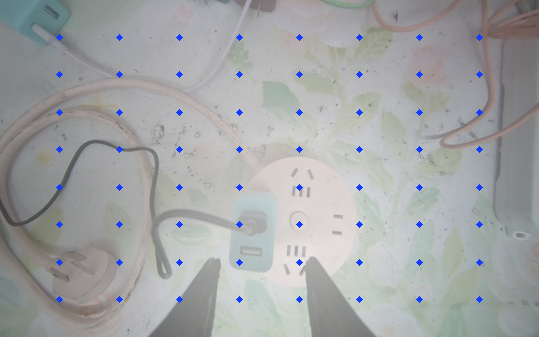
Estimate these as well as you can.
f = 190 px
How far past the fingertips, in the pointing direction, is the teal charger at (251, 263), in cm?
approx. 1.1cm
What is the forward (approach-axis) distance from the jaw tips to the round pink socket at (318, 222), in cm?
approx. 5.7cm
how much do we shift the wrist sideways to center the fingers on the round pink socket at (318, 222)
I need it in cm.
4.7cm to the right
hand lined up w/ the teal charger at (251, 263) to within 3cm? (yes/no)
yes
